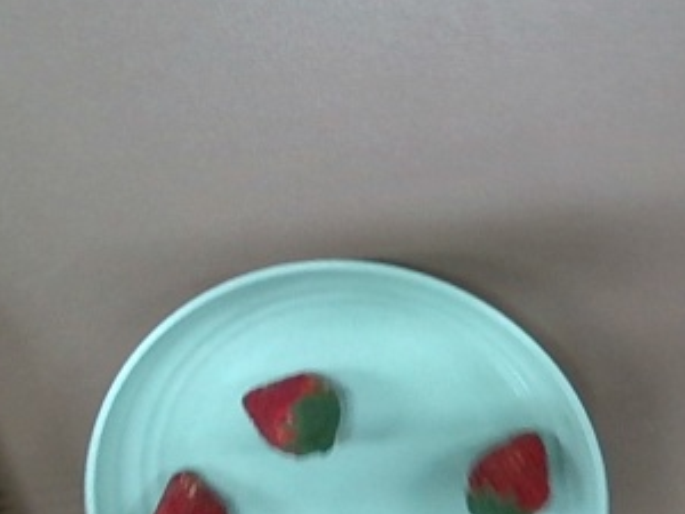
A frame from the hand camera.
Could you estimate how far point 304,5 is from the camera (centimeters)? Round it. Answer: 32 cm.
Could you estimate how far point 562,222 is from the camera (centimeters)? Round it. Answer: 33 cm.
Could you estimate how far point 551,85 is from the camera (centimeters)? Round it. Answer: 32 cm.
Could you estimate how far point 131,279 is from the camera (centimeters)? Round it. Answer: 35 cm.
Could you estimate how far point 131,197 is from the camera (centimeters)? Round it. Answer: 35 cm.
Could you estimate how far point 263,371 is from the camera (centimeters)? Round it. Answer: 35 cm.
